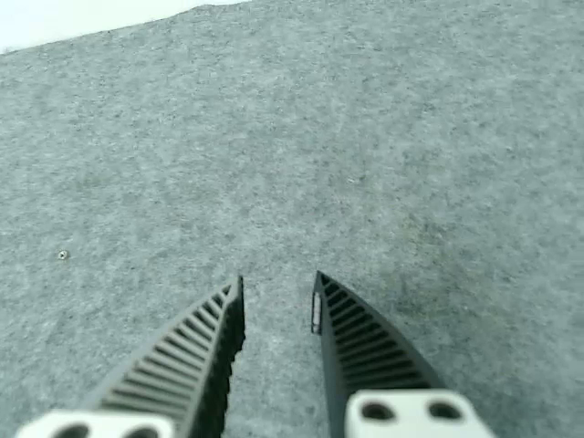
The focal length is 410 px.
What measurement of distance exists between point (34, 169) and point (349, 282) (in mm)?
238

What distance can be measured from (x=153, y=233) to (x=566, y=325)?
0.212m

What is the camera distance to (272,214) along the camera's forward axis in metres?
0.235

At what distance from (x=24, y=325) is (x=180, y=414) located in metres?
0.193

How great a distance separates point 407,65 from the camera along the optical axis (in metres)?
0.284

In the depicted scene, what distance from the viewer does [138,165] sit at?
0.905 ft

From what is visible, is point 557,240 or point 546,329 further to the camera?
point 557,240

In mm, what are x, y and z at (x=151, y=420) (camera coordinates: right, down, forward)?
(-24, 34, 71)

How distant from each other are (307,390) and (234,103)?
19.9 cm

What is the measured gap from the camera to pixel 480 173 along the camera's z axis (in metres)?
0.226

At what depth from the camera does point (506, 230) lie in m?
0.205

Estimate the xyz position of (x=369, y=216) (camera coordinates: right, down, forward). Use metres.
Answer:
(0.043, -0.001, 0.223)

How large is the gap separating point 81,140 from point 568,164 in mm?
311

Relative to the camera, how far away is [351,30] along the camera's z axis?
0.316m

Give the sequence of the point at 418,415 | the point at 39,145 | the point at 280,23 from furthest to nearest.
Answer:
the point at 280,23 > the point at 39,145 > the point at 418,415

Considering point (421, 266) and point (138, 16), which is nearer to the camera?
point (421, 266)

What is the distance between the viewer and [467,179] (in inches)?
8.88

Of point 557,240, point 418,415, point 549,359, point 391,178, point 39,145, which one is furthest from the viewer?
point 39,145

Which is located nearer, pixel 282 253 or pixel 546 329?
pixel 546 329

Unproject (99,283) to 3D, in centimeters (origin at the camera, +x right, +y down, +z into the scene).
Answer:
(-10.6, 3.5, 23.0)

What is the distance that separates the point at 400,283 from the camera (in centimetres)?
20.0

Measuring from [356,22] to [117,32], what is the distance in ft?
0.708

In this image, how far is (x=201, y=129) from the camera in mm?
284
